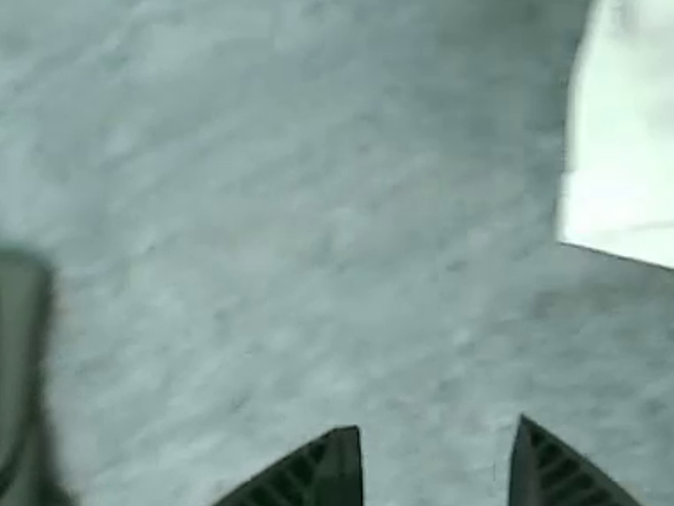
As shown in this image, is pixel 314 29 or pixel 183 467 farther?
pixel 183 467

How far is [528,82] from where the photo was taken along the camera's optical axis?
0.701 ft

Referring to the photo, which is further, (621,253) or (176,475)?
(176,475)

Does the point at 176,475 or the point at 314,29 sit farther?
the point at 176,475

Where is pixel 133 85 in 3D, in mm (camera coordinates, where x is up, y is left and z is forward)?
(45, 55, 229)

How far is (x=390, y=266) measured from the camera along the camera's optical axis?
227 millimetres

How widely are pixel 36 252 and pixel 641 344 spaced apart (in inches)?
6.90

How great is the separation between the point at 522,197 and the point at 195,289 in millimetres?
97

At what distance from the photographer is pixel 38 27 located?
23.0cm

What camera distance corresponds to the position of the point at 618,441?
225 mm

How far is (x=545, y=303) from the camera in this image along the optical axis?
22.2cm

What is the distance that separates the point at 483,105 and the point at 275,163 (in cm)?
5.9

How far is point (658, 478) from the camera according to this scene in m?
0.225

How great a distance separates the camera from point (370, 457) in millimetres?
237

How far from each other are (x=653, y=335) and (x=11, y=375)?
183 millimetres

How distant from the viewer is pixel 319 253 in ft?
0.750

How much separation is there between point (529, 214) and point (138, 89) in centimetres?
11.3

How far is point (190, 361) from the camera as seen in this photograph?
9.41 inches

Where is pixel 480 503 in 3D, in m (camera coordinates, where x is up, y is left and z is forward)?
(-0.075, -0.043, 0.234)

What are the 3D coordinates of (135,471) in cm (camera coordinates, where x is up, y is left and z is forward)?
(-6.7, 6.2, 24.7)

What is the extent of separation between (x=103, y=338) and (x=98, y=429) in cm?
2.9
